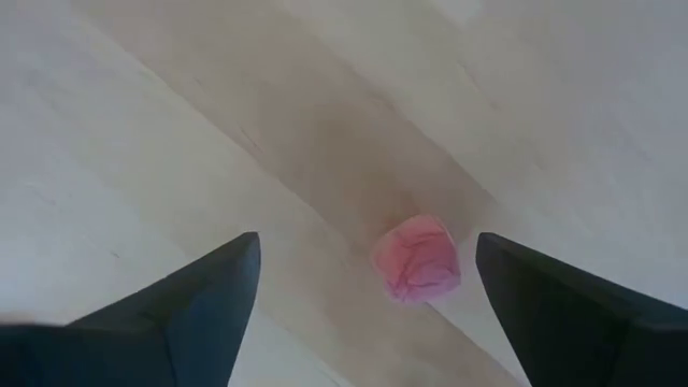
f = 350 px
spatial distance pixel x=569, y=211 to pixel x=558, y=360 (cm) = 7.9
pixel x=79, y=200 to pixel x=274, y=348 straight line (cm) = 10.1
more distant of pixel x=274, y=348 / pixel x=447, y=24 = pixel x=274, y=348
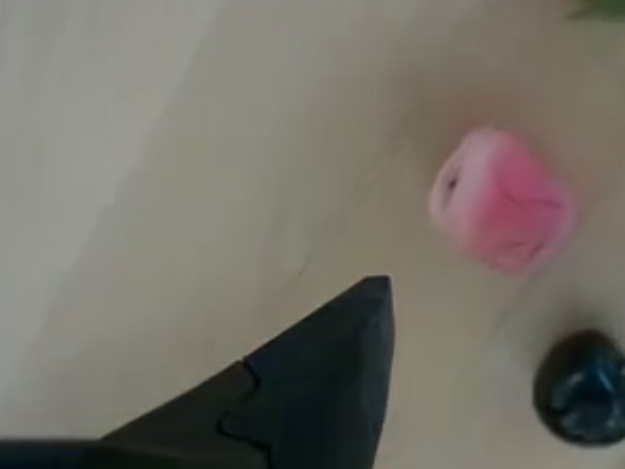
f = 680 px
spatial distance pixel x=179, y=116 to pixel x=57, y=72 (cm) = 2.9
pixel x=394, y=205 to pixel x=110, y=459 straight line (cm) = 12.8
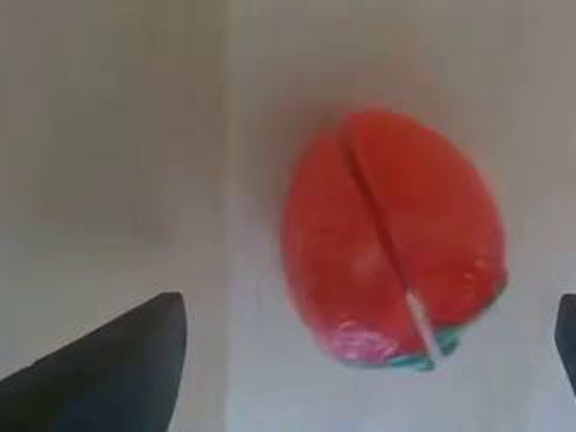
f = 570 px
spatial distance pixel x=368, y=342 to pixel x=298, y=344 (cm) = 4.8
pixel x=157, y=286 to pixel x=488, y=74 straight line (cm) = 9.0
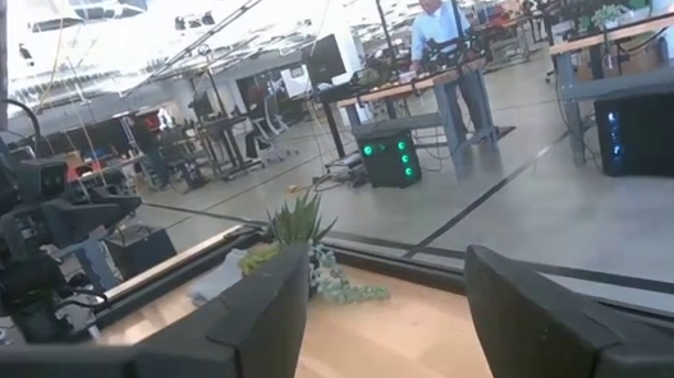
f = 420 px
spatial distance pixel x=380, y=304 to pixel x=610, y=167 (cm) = 285.8
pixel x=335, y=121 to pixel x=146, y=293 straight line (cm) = 393.5
